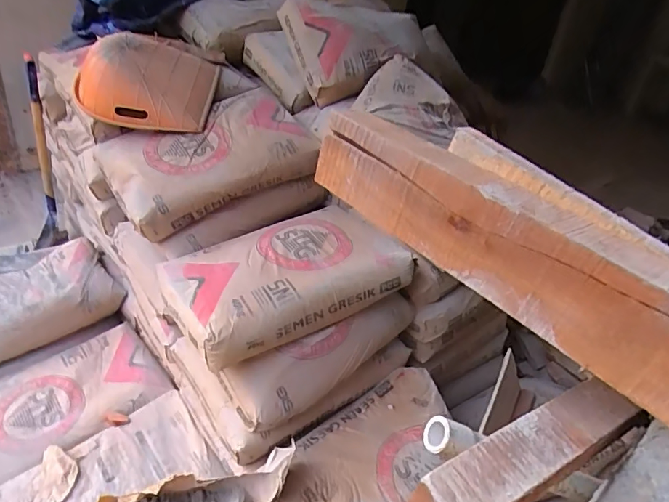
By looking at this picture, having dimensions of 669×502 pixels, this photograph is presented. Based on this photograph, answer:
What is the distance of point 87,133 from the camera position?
4.674ft

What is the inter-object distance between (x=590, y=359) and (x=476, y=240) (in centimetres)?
8.4

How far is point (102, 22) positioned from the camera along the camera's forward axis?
157.0cm

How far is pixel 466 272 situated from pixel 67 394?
1.59m

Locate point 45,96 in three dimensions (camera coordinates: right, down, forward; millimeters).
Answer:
(-1167, -624, 1851)

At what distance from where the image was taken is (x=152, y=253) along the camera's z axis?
135.1 centimetres

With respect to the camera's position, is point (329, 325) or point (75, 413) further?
point (75, 413)

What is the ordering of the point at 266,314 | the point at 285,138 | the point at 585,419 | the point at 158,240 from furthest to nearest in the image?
1. the point at 285,138
2. the point at 158,240
3. the point at 266,314
4. the point at 585,419

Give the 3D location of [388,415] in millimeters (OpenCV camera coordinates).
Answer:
(148, 450, 1295)

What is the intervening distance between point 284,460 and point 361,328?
37.9cm

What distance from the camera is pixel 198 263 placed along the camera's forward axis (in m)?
1.21

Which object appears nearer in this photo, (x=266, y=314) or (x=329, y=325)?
(x=266, y=314)

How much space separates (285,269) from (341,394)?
14.28 inches

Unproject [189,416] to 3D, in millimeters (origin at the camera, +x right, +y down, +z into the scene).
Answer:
(-437, 498, 1398)

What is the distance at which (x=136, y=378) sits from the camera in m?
1.57

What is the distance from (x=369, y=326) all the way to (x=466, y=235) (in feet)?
3.29

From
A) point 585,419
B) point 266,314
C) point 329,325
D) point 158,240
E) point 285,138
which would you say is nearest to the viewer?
point 585,419

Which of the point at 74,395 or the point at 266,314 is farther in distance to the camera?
the point at 74,395

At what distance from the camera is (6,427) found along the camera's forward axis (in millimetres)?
1320

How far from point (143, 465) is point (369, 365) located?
0.69 meters

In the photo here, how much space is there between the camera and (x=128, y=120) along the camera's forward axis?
1348 millimetres

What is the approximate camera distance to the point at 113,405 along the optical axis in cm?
145.0

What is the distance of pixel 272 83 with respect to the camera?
5.854 ft
